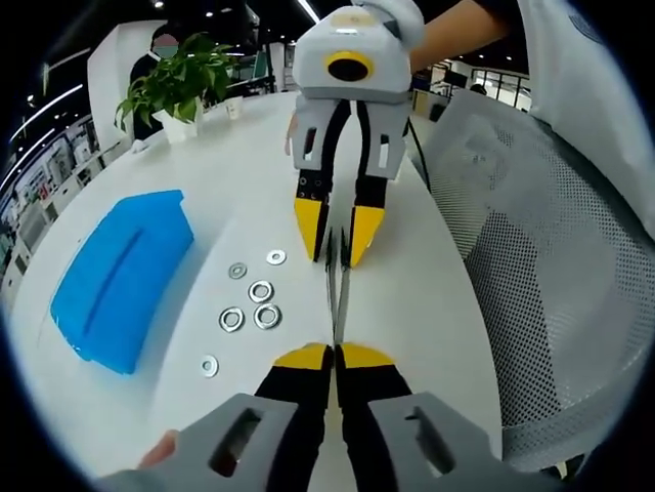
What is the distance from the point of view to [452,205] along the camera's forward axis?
246 millimetres

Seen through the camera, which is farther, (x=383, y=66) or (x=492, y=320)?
(x=492, y=320)

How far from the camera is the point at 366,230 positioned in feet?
0.495

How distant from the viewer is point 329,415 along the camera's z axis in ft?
0.304

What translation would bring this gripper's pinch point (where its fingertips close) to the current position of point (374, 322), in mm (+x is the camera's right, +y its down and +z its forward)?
(26, -9, 19)

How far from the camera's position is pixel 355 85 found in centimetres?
10.5

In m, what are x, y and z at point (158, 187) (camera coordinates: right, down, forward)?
(-0.304, -0.107, 0.282)

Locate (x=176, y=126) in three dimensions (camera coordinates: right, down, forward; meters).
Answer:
(-0.462, -0.364, 0.451)

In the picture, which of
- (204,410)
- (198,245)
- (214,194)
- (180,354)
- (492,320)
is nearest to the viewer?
(204,410)

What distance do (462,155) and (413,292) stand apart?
0.738 feet

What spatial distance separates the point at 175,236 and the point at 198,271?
0.129 feet

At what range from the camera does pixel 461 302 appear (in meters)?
0.142

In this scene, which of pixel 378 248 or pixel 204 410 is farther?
pixel 378 248

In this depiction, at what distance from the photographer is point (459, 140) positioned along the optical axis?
0.811ft

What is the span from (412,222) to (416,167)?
0.159 metres

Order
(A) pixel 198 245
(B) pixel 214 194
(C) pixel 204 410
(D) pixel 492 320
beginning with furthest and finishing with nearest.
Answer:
1. (B) pixel 214 194
2. (A) pixel 198 245
3. (D) pixel 492 320
4. (C) pixel 204 410

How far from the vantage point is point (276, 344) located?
4.84 inches

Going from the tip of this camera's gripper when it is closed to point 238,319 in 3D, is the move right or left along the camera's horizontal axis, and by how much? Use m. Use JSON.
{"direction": "left", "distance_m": 0.066}

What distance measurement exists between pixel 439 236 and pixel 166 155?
0.630 m

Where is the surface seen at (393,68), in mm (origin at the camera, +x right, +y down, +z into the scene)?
(37, -103, 88)

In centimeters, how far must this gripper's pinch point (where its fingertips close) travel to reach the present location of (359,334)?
2.1

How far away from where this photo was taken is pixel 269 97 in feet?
3.659

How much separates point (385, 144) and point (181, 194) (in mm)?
176

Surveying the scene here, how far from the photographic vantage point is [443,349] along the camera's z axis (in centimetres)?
11.8

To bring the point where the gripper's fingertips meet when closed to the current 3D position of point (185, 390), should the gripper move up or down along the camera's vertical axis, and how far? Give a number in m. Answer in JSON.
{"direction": "down", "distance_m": 0.033}

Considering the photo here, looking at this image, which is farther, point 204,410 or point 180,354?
point 180,354

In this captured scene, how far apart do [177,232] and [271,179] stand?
14.6cm
